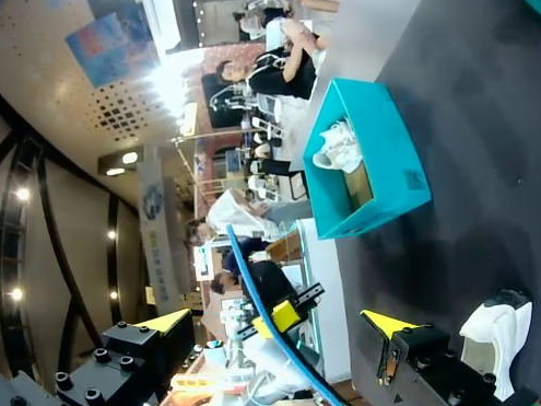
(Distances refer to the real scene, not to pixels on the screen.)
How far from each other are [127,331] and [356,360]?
93.4 cm

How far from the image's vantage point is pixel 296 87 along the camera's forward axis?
62.18 inches

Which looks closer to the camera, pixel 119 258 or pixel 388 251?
pixel 388 251

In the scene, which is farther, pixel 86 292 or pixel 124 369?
pixel 86 292

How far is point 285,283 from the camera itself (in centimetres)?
31.7

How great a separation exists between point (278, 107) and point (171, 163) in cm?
391.1

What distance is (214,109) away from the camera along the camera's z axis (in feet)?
18.843

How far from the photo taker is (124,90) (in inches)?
170.24

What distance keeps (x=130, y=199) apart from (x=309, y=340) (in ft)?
21.763

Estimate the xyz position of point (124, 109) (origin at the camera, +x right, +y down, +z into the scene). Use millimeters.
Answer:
(-3734, -2511, 4711)

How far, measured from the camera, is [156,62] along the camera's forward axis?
4.167m

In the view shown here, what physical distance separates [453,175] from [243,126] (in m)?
6.135

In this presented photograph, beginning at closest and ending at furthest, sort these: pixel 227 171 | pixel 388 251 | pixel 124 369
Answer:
1. pixel 124 369
2. pixel 388 251
3. pixel 227 171

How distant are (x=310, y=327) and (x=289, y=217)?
0.810 m

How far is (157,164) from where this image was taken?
19.556ft

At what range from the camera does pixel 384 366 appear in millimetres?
67

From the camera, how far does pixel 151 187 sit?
6008mm

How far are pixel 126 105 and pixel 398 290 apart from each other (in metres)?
6.394

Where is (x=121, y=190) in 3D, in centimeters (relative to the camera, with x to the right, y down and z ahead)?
(-447.1, -49.2, 590.7)

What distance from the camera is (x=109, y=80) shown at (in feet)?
12.942

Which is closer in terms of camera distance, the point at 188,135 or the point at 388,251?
the point at 388,251

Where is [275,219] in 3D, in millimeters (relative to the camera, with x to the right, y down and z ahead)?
(41, 122, 1718)

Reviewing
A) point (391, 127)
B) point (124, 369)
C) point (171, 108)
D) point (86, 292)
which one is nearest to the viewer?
point (124, 369)
